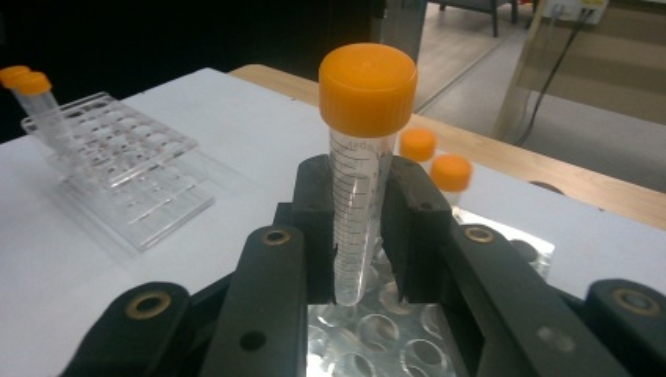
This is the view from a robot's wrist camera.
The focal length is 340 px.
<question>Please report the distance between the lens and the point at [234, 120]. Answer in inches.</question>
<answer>18.3 inches</answer>
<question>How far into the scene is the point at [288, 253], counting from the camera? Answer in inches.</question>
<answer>2.6 inches</answer>
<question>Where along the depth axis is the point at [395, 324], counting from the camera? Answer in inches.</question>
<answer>6.9 inches</answer>
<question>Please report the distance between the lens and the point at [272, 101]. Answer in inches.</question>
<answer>19.9 inches</answer>
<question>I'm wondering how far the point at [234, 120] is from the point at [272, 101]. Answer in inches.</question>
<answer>2.8 inches</answer>
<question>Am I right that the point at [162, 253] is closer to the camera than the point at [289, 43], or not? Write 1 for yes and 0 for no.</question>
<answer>1</answer>
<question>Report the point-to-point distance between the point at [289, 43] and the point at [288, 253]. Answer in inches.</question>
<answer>52.9 inches</answer>
